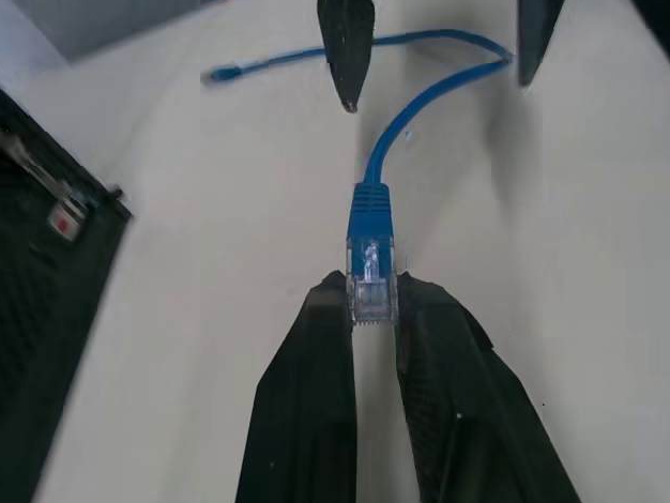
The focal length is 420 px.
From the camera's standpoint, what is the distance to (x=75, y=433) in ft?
0.631

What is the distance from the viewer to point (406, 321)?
8.1 centimetres

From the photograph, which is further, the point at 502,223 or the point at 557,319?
the point at 502,223

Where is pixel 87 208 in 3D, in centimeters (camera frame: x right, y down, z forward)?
(-15.6, -2.7, 26.6)

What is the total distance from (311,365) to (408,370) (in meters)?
0.020

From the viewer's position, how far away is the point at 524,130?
200 millimetres

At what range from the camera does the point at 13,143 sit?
0.230m

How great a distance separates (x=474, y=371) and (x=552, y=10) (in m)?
0.112

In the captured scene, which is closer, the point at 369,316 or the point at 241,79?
the point at 369,316

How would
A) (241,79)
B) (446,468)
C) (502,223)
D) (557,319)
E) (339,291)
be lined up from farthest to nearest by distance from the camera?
1. (241,79)
2. (502,223)
3. (557,319)
4. (339,291)
5. (446,468)

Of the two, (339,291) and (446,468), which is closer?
(446,468)

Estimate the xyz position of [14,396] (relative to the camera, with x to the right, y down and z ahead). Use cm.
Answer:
(-14.0, 6.4, 18.3)

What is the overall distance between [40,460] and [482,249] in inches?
8.30

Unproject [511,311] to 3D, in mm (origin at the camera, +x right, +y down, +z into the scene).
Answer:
(62, 21, 147)

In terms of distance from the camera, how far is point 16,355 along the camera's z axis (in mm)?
191

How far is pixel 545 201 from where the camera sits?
17.1 centimetres

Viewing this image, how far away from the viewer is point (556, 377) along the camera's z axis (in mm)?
130

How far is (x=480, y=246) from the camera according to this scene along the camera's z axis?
0.169m

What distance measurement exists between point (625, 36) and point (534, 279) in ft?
0.519

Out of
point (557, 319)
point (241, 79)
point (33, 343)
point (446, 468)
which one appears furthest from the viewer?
point (241, 79)

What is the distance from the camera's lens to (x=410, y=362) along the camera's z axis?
7.6cm

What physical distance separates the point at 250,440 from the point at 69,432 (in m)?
0.183

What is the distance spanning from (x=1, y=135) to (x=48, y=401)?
143 millimetres
